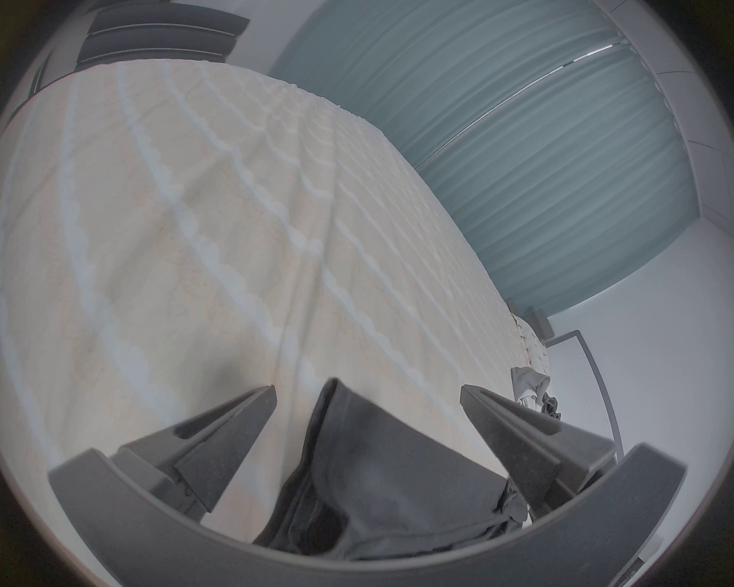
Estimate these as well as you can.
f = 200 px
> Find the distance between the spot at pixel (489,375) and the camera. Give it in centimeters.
38.5 cm
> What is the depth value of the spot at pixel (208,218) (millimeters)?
118 mm
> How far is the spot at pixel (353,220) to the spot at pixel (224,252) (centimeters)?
17.1 cm
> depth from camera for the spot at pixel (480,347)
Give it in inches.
16.2 in
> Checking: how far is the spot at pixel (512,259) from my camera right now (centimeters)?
132.3 cm
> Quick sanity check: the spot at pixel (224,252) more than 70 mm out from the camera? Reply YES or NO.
YES
